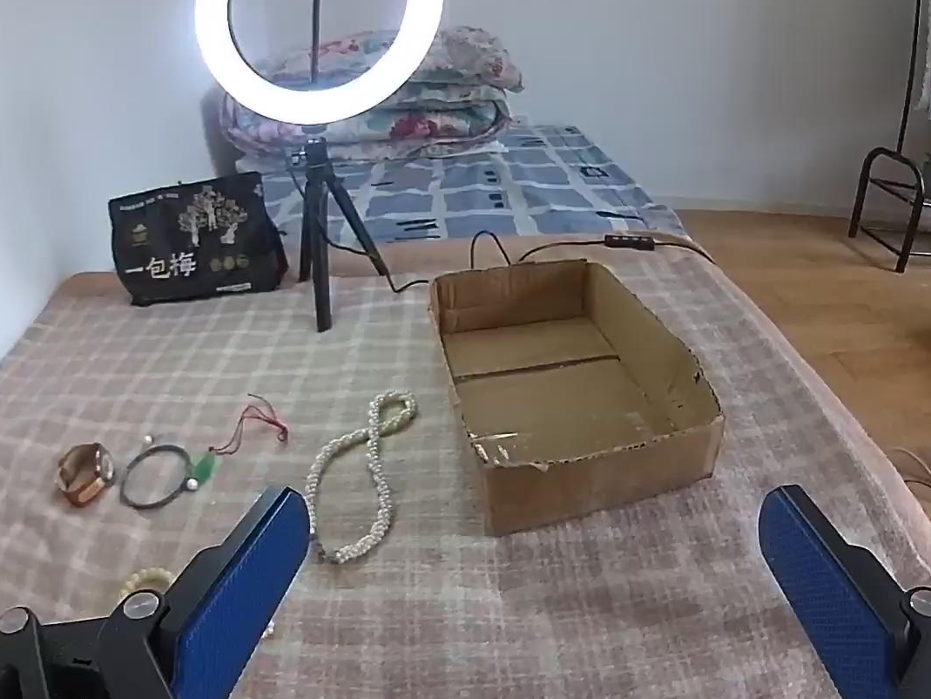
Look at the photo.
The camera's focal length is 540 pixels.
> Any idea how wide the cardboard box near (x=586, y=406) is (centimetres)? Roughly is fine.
approximately 19 cm
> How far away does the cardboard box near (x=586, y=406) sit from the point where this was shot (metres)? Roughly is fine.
approximately 0.43 m
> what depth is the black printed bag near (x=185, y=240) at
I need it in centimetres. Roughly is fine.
approximately 56 cm
